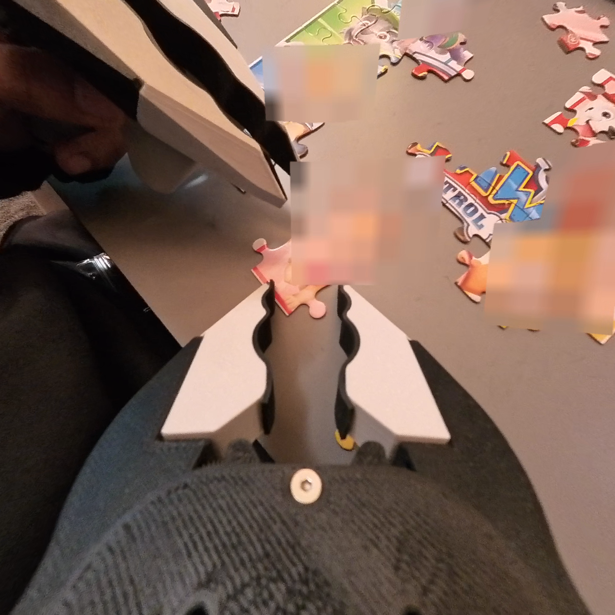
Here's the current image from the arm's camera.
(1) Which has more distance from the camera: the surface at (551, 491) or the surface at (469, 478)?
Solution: surface at (551, 491)
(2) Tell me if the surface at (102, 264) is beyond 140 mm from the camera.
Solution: yes
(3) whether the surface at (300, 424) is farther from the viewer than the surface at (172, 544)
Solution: yes
